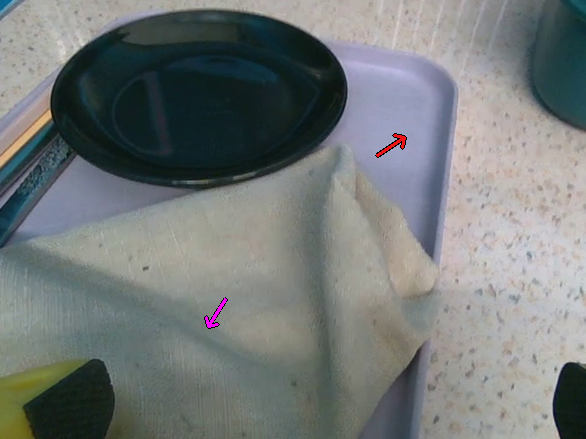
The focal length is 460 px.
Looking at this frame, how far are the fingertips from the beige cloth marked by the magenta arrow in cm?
7.3 cm.
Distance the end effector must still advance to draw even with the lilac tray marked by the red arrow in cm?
17.3 cm.
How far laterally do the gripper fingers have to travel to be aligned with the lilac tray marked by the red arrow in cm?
Right 3.8 cm.
